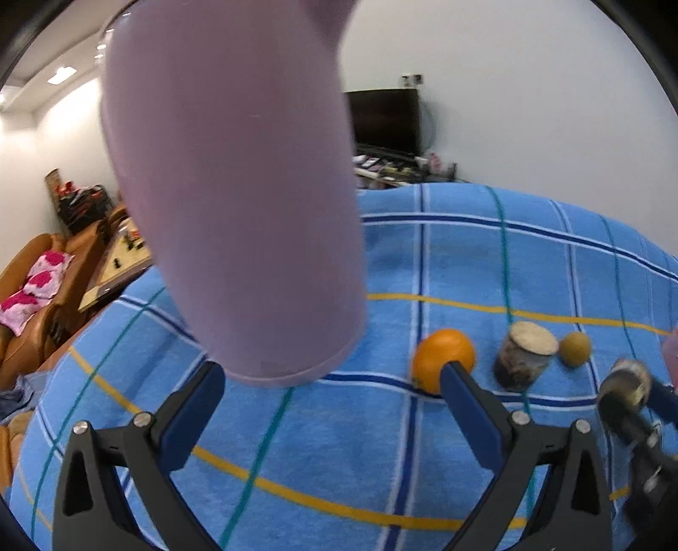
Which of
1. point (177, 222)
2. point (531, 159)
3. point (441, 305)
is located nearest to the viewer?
point (177, 222)

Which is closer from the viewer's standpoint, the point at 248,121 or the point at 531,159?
the point at 248,121

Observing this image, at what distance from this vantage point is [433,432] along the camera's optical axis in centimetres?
11.9

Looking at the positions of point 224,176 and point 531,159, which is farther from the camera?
point 531,159

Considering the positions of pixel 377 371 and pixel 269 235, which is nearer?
pixel 269 235

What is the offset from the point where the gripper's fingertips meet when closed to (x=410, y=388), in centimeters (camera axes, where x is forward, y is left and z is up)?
(1.2, -4.7, -2.4)

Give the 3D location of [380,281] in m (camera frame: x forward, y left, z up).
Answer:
(0.220, -0.042, 0.007)

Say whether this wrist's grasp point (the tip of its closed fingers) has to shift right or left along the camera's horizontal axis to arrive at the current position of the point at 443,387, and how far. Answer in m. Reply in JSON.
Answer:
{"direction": "right", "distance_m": 0.052}

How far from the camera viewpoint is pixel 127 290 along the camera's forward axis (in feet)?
0.70

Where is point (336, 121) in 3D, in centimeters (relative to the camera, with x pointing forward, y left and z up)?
(9.6, -0.2, 7.3)

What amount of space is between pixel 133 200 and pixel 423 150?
1.72m

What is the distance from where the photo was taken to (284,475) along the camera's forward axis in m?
0.11

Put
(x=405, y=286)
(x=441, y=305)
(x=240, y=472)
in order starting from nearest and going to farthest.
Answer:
(x=240, y=472) → (x=441, y=305) → (x=405, y=286)

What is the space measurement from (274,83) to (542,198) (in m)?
0.28

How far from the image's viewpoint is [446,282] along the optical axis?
0.20 meters

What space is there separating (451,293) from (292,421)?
154 mm

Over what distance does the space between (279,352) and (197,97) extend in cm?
12.8

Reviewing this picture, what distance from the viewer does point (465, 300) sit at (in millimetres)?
189

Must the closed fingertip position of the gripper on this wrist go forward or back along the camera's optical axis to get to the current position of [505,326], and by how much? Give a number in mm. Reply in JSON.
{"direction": "forward", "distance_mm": 35}

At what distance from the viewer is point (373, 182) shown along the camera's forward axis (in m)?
1.50

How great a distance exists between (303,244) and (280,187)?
0.091ft

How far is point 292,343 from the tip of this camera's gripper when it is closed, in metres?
0.02

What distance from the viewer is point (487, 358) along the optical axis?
0.487 ft

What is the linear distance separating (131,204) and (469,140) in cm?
159.1

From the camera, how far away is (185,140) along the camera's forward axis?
6.9cm

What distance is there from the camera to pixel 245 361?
0.14 meters

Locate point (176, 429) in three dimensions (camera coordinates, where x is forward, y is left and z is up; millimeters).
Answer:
(64, 50, -45)
